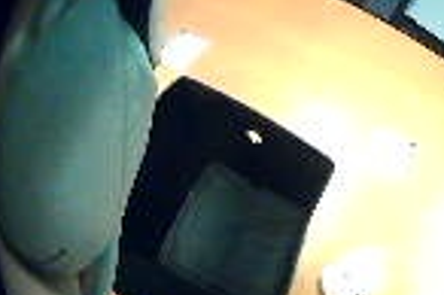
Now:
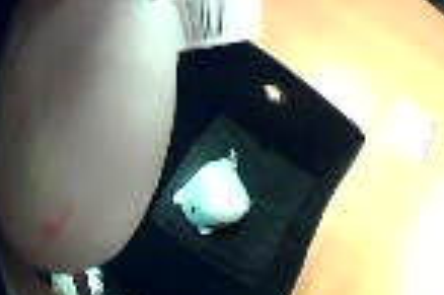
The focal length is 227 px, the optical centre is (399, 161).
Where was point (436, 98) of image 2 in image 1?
[412, 118]
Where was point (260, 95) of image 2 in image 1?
[243, 141]
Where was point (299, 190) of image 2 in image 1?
[291, 222]
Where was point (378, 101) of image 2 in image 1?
[356, 130]
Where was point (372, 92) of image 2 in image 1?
[349, 122]
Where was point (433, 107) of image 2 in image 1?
[410, 127]
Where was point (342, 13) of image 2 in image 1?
[312, 52]
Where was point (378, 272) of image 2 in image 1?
[376, 290]
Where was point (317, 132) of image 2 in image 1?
[296, 165]
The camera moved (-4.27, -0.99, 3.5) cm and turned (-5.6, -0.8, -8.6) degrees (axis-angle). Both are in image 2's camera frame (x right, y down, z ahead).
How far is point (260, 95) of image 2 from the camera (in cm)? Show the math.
Match in image 1: (243, 141)
Lens distortion: too large to triangulate
Depth ≈ 30.3 cm
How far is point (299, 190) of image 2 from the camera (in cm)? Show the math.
Match in image 1: (291, 222)
Lens distortion: too large to triangulate
Depth ≈ 47.2 cm
